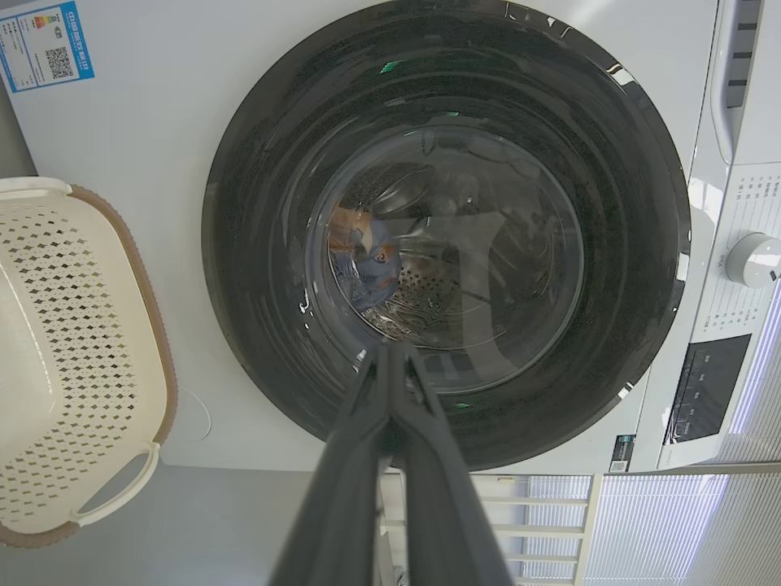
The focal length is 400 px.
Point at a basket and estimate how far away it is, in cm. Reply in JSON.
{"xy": [28, 375], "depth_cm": 41.1}
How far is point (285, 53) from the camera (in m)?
0.322
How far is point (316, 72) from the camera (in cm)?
32.0
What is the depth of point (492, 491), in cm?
131.8
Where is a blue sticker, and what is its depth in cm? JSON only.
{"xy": [39, 35], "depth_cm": 36.1}
